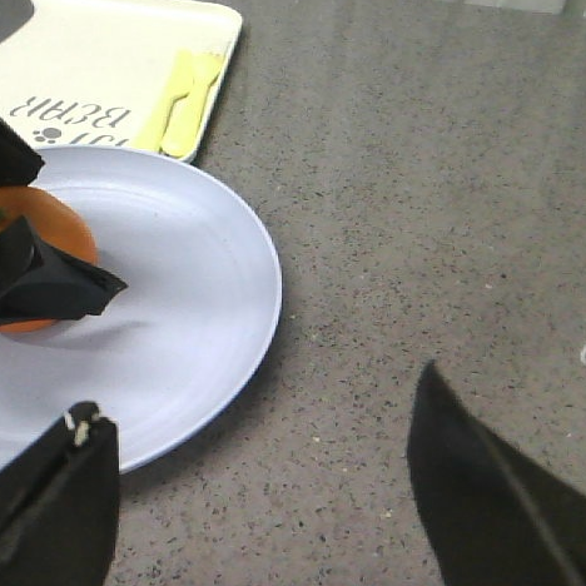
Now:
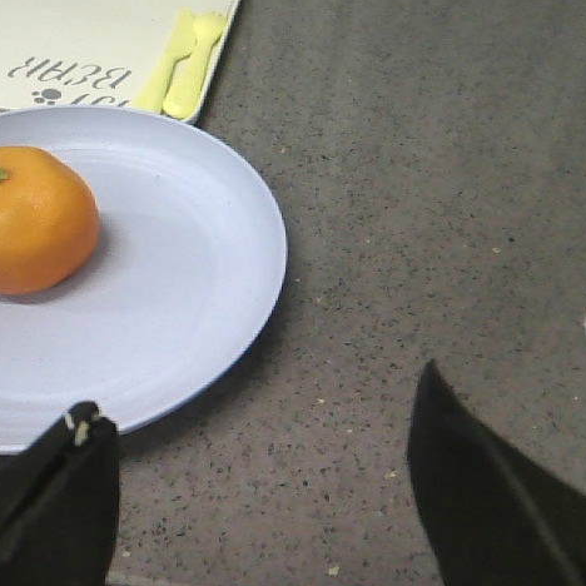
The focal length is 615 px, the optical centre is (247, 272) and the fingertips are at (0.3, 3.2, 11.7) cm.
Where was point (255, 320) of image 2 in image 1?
[251, 357]
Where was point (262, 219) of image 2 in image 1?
[257, 256]
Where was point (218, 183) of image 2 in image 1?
[214, 220]
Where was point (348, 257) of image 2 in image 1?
[343, 293]
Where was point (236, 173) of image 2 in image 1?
[231, 210]
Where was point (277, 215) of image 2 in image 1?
[272, 252]
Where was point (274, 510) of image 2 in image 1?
[270, 551]
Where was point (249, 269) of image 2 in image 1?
[245, 306]
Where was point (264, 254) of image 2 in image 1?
[260, 291]
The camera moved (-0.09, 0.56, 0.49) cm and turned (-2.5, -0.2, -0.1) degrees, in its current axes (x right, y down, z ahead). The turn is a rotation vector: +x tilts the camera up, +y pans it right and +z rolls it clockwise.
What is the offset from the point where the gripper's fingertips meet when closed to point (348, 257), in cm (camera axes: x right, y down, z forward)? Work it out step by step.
Same point in image 1: (343, 293)
Lens distortion: small
Without the rotation = (343, 293) rotated by (2.5, 0.2, 0.1) degrees = (345, 266)
Disparity in y = 266 - 257 = 9 px, too small to triangulate
Depth: about 35.1 cm
Right of the camera = (x - centre x) * depth / focal length = (348 - 247) * 35.1 / 615 = 5.8 cm
Down from the camera = (y - centre y) * depth / focal length = (257 - 272) * 35.1 / 615 = -0.9 cm
From the fingertips = (right, down, depth) - fingertips = (5.8, -0.9, 35.1) - (0.3, 3.2, 11.7) = (5.5, -4.1, 23.4) cm
Between the fingers? no
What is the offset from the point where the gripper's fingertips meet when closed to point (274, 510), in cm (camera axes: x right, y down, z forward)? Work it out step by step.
Same point in image 1: (270, 551)
Lens distortion: small
Without the rotation = (270, 551) rotated by (2.5, 0.2, 0.1) degrees = (271, 519)
Disparity in y = 519 - 510 = 9 px, too small to triangulate
Depth: about 25.2 cm
Right of the camera = (x - centre x) * depth / focal length = (274 - 247) * 25.2 / 615 = 1.1 cm
Down from the camera = (y - centre y) * depth / focal length = (510 - 272) * 25.2 / 615 = 9.8 cm
From the fingertips = (right, down, depth) - fingertips = (1.1, 9.8, 25.2) - (0.3, 3.2, 11.7) = (0.8, 6.6, 13.5) cm
Between the fingers? no
